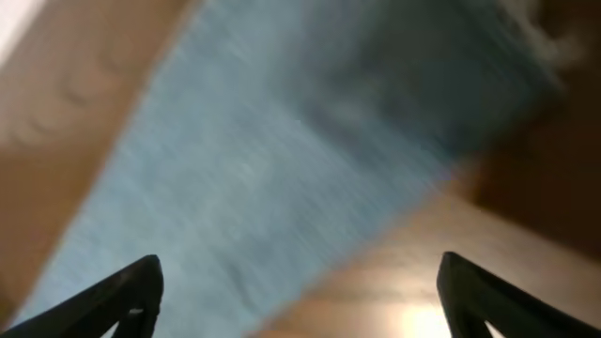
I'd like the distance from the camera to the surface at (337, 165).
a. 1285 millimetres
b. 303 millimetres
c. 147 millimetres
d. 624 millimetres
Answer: c
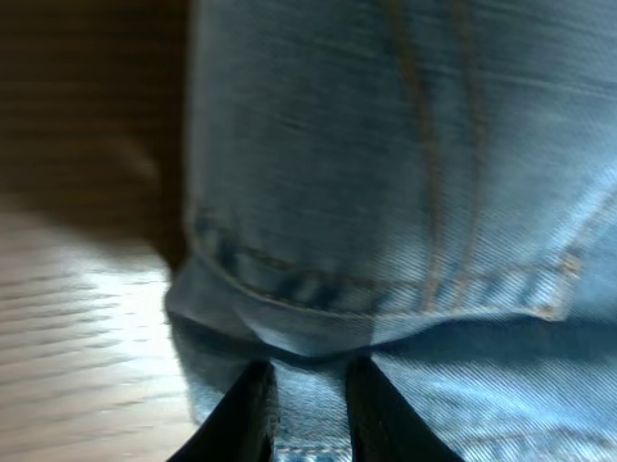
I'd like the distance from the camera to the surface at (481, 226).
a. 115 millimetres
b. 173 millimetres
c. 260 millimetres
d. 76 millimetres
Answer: a
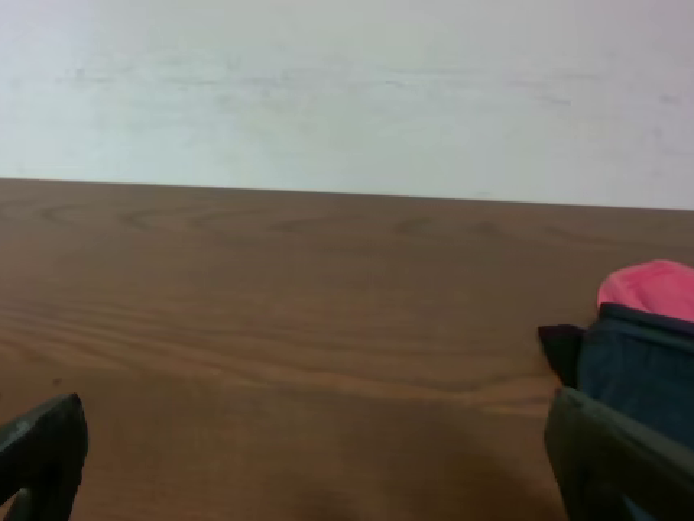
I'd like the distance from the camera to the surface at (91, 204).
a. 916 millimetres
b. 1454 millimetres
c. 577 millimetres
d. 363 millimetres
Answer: c
